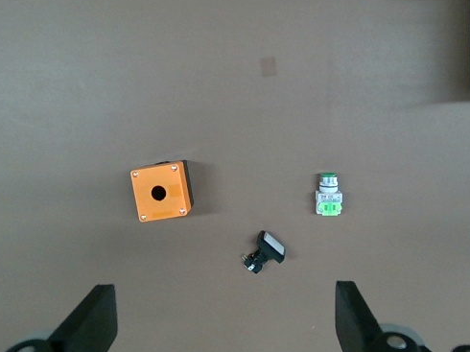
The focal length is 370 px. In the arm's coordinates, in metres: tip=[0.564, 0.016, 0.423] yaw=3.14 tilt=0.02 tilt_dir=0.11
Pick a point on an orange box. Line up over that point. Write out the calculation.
Orange box: at (162, 185)
Going straight down, the gripper lands at: (252, 165)
Error right in the picture ≈ -0.128 m
Error up in the picture ≈ -0.018 m
Picture right, in the arm's axes = (cos(yaw), sin(yaw)) = (cos(3.14), sin(3.14)) = (-1.000, 0.002)
Picture up, in the arm's axes = (-sin(yaw), cos(yaw)) = (-0.002, -1.000)
Move = error right × picture right + error up × picture up = -0.128 × (-1.000, 0.002) + (-0.018) × (-0.002, -1.000) = (0.128, 0.018) m
New position = tip + move = (0.564, 0.016) + (0.128, 0.018) = (0.692, 0.034) m
Distance to move = √(0.128² + 0.018²) = 0.129 m
Lined up to begin with (within 0.02 m)? 0.129 ≥ 0.02, so no
